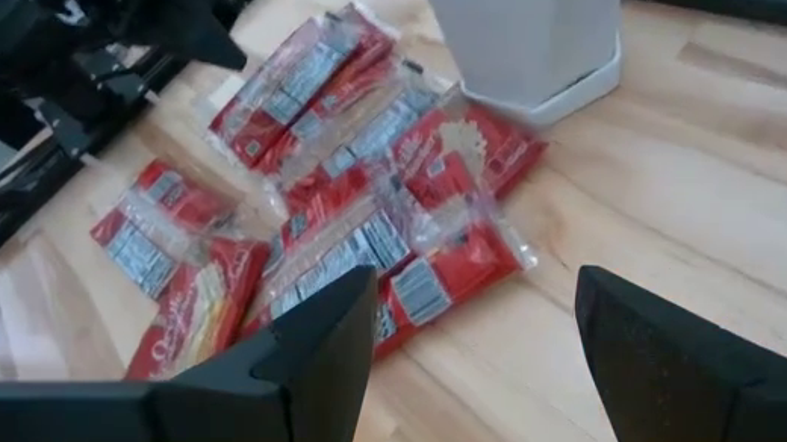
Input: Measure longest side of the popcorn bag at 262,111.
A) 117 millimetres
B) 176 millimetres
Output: B
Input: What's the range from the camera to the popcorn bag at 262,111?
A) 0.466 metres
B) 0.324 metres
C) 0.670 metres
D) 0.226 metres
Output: A
